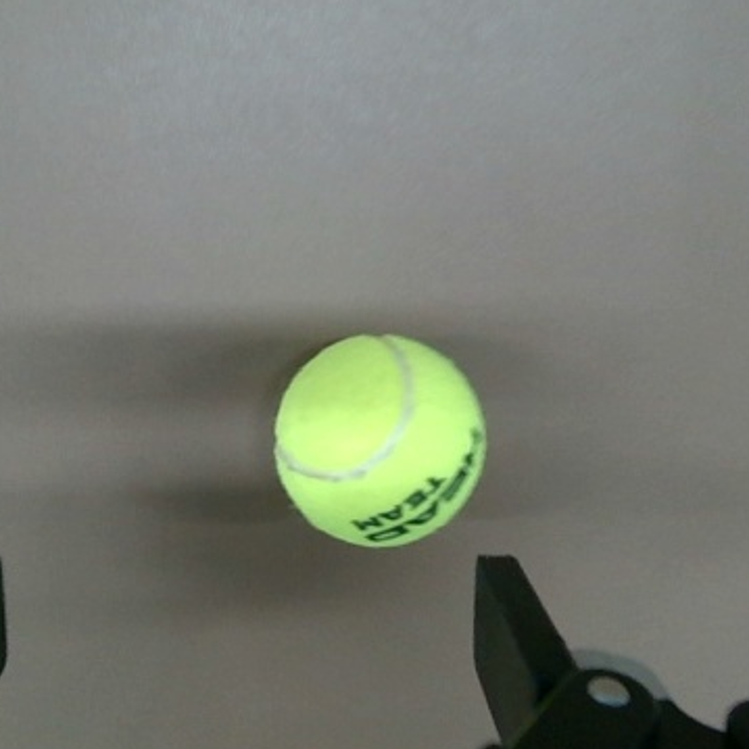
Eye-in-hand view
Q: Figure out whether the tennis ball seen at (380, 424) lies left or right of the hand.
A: Looks like right.
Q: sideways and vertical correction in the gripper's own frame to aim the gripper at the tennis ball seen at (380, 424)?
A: It's 0.030 m right and 0.026 m up in the gripper's frame.
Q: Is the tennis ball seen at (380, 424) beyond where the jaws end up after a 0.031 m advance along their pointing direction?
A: No
